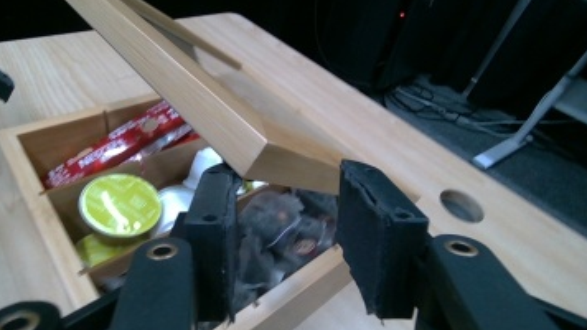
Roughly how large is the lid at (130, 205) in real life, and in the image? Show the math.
True size ≈ 5.1 cm
Edge pixels: (79, 205), (160, 205)
Size in pixels = 160 - 79 = 81 px
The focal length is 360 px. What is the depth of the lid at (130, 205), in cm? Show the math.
Distance from the camera = focal length · true size / size in pixels = 360 · 5.1 / 81 = 22.7 cm
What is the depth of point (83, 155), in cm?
29.1
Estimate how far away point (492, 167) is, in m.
1.559
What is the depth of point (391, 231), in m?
0.070
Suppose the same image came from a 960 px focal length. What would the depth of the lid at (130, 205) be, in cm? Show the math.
Distance from the camera = focal length · true size / size in pixels = 960 · 5.1 / 81 = 60.4 cm
